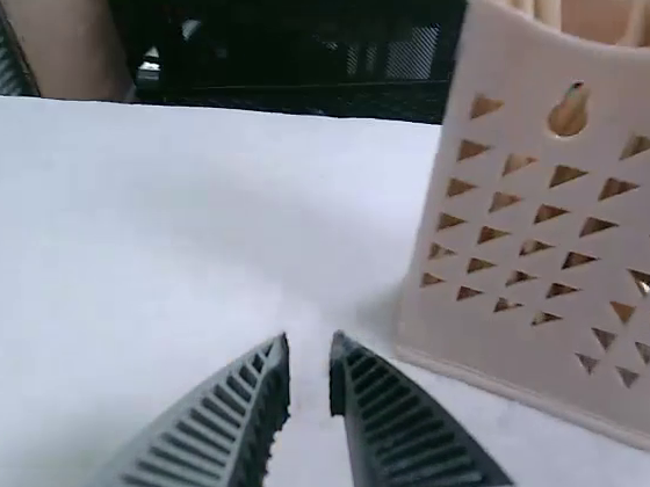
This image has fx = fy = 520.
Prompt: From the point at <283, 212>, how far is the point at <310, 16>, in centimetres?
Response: 35.1 cm

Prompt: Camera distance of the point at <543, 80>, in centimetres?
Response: 15.0 cm

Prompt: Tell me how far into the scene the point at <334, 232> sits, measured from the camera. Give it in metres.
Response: 0.317 m

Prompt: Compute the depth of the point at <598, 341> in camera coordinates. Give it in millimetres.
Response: 199 mm

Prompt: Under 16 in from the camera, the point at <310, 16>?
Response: No

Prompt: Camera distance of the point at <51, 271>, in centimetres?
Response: 27.3 cm

